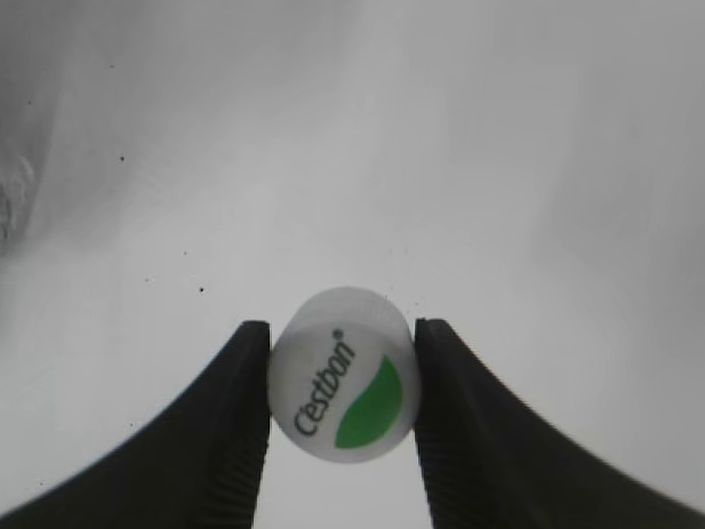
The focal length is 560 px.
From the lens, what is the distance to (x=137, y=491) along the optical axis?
2.56 inches

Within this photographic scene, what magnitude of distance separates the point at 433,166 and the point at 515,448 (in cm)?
12.8

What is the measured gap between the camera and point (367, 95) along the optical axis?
186 millimetres

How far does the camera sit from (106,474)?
0.227 ft

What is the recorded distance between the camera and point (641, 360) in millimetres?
192

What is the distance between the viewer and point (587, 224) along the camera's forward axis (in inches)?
7.28

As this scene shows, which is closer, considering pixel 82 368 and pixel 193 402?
pixel 193 402

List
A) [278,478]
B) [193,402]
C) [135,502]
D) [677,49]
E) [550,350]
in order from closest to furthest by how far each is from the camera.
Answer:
[135,502] < [193,402] < [677,49] < [550,350] < [278,478]

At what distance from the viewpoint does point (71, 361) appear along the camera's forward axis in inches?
8.85

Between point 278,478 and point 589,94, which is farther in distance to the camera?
point 278,478

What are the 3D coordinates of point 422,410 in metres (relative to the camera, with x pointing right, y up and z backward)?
(0.013, -0.028, -0.109)

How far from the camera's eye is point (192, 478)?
0.068m

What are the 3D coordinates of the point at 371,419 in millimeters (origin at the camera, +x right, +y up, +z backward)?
(4, -29, -108)

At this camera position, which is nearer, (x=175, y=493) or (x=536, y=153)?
(x=175, y=493)

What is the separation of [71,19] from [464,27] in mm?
136

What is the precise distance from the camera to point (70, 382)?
8.93 inches

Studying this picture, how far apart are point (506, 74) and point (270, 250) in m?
0.100

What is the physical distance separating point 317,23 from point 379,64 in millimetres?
25

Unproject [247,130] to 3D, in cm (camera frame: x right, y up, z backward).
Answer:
(-3.7, 4.7, -19.5)

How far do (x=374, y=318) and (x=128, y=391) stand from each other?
154 millimetres

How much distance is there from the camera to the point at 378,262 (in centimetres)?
19.8

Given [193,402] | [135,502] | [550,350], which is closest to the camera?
[135,502]

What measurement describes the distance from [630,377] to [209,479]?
0.167m
